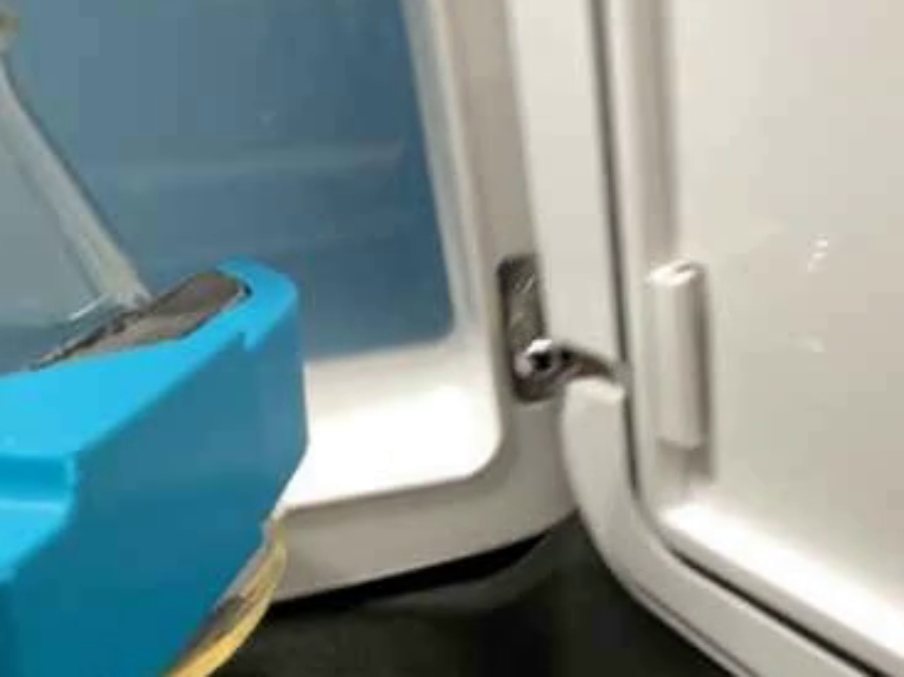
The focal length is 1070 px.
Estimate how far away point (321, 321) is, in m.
0.318
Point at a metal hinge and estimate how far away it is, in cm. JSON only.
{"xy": [543, 363], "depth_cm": 22.4}
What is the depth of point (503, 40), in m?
0.206
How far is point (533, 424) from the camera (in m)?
0.245
